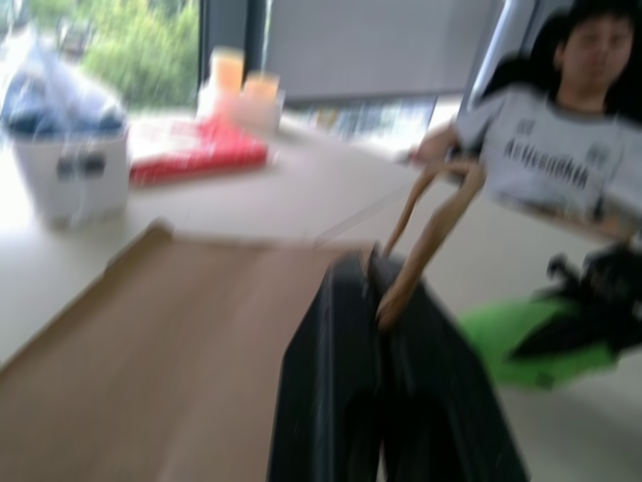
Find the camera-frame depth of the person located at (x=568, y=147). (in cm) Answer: 96.6 centimetres
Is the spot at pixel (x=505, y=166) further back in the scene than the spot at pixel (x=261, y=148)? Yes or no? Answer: Yes
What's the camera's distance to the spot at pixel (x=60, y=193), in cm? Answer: 37.8 centimetres
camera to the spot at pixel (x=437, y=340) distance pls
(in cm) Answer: 6.3 centimetres
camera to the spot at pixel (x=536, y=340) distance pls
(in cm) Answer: 26.0 centimetres
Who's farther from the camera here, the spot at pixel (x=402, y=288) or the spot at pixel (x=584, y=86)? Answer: The spot at pixel (x=584, y=86)
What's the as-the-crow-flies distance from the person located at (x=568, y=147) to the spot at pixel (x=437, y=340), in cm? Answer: 109.6 centimetres
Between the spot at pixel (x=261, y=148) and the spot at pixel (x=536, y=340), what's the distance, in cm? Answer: 46.0 centimetres
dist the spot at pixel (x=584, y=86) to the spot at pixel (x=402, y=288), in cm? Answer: 109.7 centimetres
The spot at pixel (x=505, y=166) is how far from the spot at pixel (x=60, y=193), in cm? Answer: 99.8 centimetres
